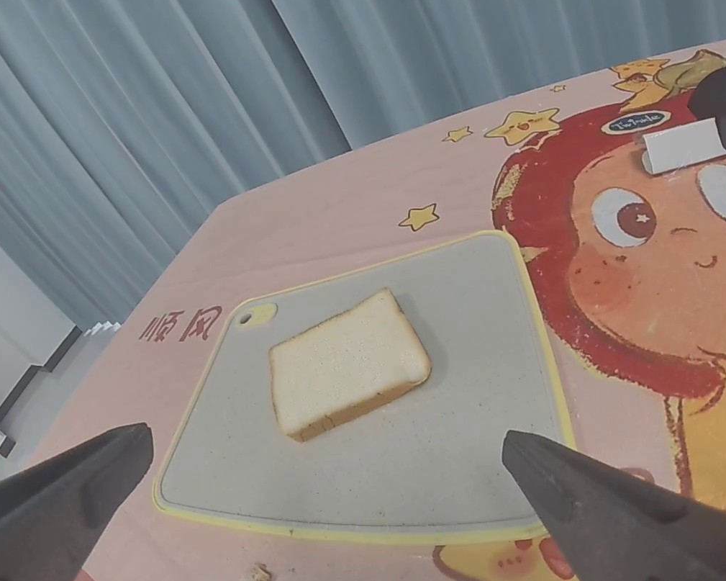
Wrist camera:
Prompt: Figure out whether point x=16, y=119 or point x=509, y=78 is nearer the camera.
Response: point x=509, y=78

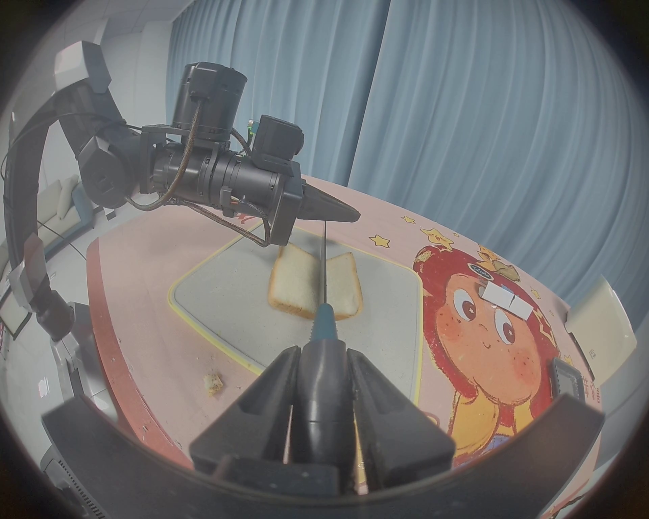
Prompt: Figure out whether the bread slice at x=294, y=288 or point x=200, y=233 is nearer the camera.
Response: bread slice at x=294, y=288

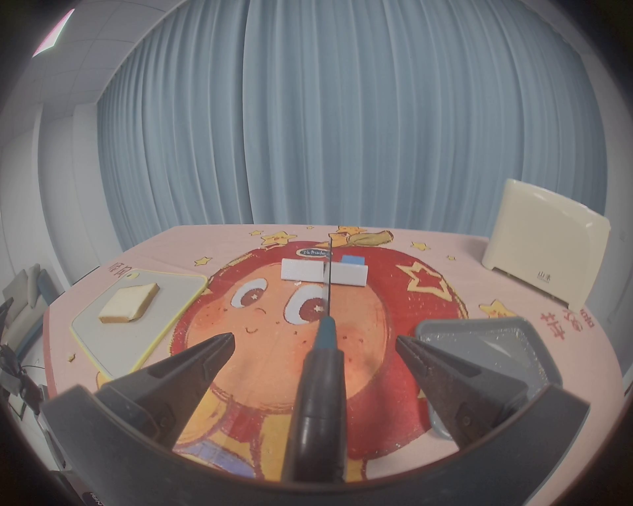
Prompt: Figure out whether point x=299, y=216 or point x=272, y=362 is nearer the camera.
Response: point x=272, y=362

